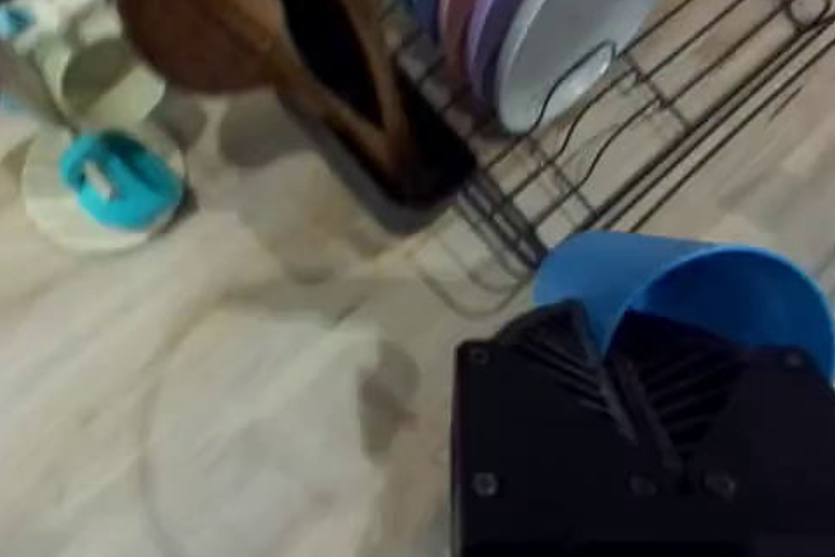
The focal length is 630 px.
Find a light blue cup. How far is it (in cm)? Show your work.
Position in the image: (724, 288)
Edges: (536, 280), (832, 319)
Span in pixels = sqrt((832 - 536)**2 + (319 - 280)**2) = 299 px
Physical span ~ 8.3 cm
Distance from the camera = focal length * physical span / span in pixels = 630 * 8.3 / 299 = 17.5 cm
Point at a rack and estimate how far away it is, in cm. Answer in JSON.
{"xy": [750, 18], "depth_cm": 54.1}
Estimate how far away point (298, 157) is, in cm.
45.9
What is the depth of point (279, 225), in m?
0.448
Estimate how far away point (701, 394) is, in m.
0.120
